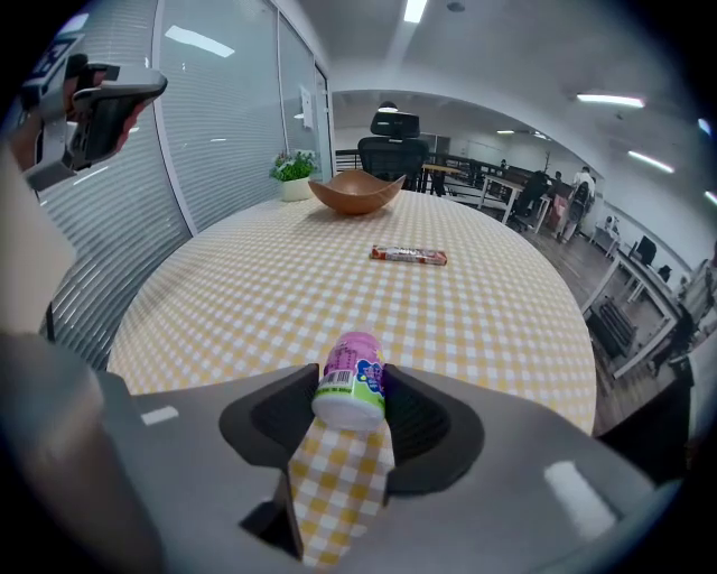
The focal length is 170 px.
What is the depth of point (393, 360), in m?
0.141
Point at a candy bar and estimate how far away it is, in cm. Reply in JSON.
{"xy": [409, 255], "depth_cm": 24.9}
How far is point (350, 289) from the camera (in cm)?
21.3
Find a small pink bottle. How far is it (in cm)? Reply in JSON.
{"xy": [353, 381], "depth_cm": 8.5}
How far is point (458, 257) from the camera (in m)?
0.260
